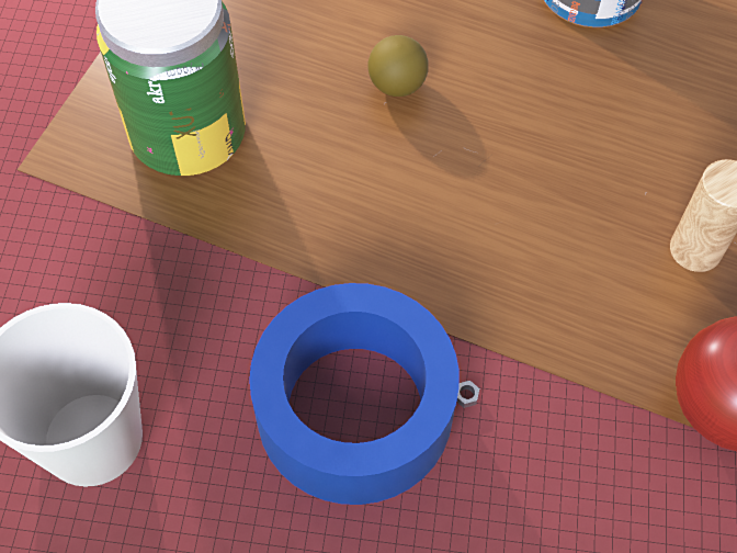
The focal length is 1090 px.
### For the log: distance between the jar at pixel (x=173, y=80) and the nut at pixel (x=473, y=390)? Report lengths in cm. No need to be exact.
24

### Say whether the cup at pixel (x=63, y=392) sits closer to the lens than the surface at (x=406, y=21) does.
yes

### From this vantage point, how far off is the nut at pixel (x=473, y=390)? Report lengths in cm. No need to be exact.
62

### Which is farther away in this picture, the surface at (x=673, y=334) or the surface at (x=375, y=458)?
surface at (x=673, y=334)

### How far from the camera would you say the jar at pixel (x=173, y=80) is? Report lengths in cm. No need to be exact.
61

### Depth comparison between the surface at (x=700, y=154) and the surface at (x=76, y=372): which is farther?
surface at (x=700, y=154)

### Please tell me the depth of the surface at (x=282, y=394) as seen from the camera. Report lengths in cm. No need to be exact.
57

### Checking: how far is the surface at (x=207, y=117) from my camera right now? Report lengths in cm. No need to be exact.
65

